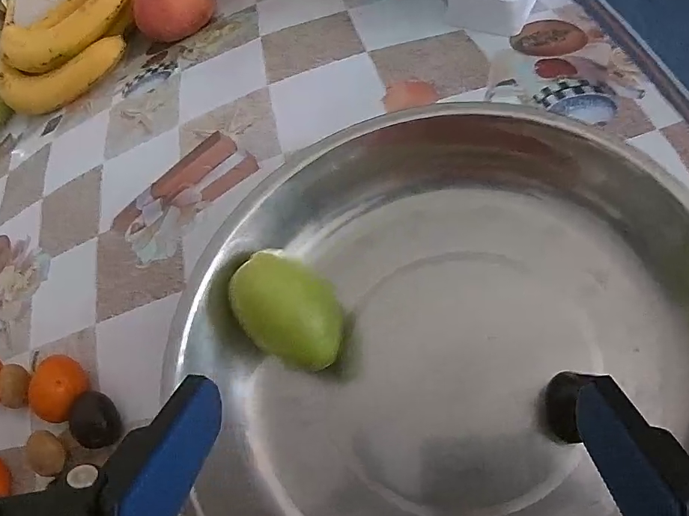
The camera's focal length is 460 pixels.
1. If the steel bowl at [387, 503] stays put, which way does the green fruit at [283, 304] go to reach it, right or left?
Right
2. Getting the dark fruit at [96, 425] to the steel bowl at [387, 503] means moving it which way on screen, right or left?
Right
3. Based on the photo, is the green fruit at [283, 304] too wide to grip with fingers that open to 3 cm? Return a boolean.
True
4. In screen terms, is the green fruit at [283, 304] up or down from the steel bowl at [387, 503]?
Up
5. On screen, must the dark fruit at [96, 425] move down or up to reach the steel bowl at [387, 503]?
Down
